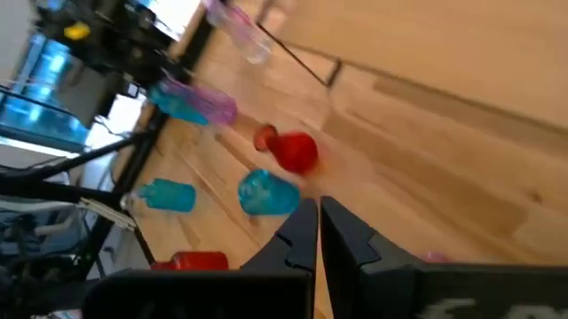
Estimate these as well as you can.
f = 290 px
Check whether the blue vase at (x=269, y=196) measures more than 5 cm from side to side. Yes.
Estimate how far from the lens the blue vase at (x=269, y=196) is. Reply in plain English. Looking through the camera, the blue vase at (x=269, y=196) is about 41.1 cm away.
